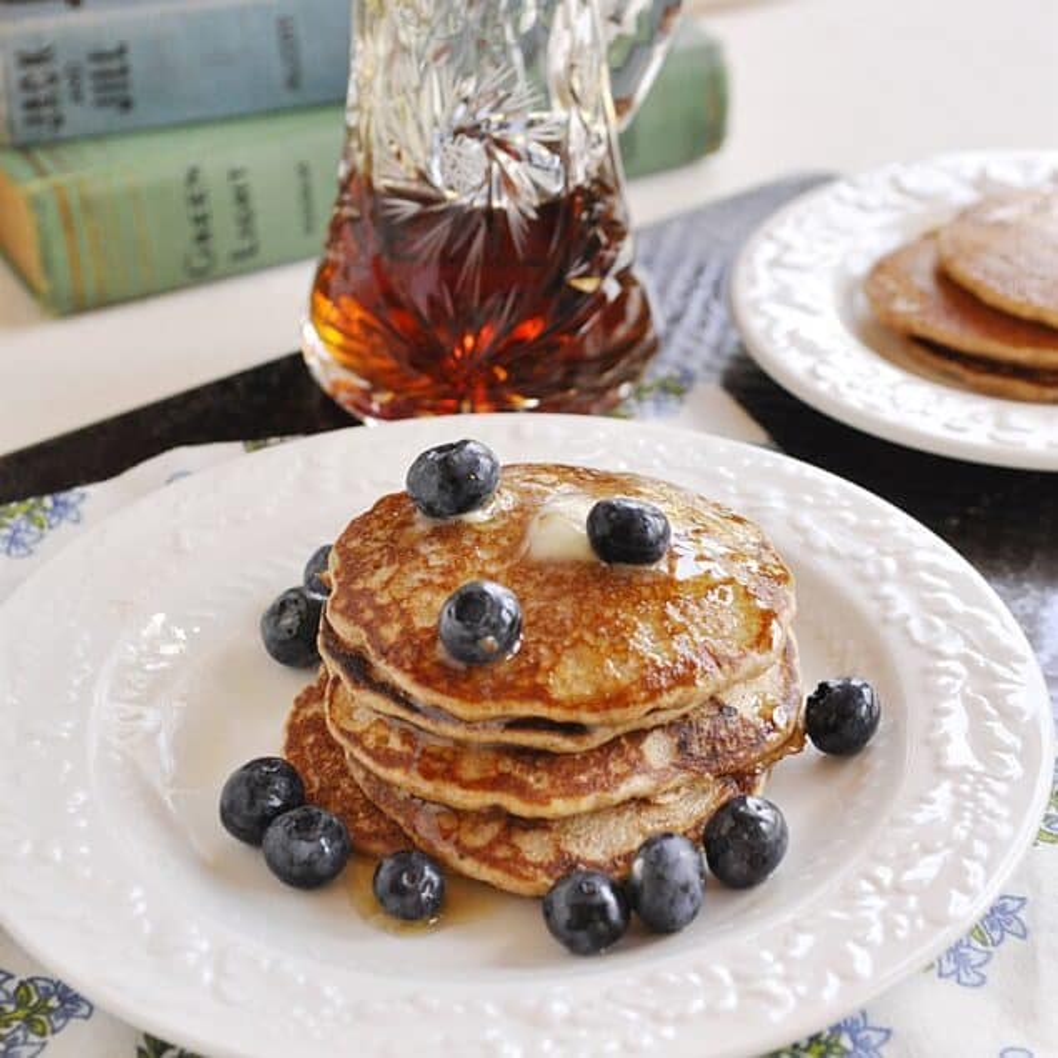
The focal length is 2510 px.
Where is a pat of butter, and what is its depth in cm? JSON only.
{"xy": [562, 530], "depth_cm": 49.8}
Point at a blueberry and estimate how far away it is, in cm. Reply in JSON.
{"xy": [667, 882], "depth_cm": 45.8}
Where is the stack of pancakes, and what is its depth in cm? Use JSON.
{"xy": [562, 700], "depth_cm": 46.8}
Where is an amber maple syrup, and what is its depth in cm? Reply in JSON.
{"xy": [479, 305], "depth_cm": 62.8}
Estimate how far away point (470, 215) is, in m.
0.616
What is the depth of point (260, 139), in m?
0.769
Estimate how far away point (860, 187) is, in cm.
75.0
